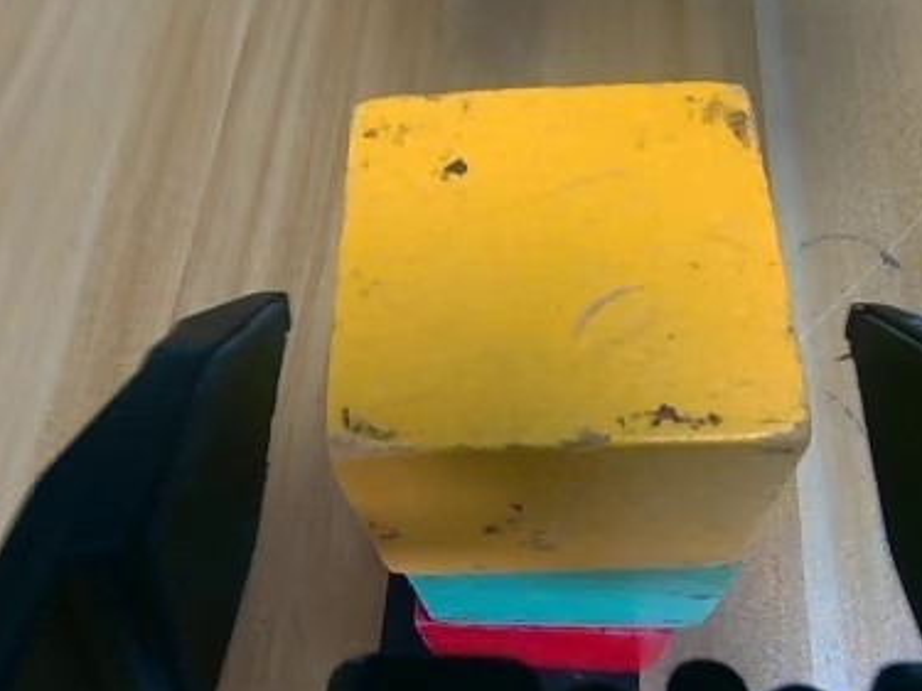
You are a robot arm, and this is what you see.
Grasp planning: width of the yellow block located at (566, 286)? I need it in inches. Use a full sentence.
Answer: The breadth of the yellow block located at (566, 286) is about 1.6 inches.
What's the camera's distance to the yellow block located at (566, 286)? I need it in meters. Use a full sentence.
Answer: Seen from the camera, the yellow block located at (566, 286) lies at a depth of 0.087 meters.
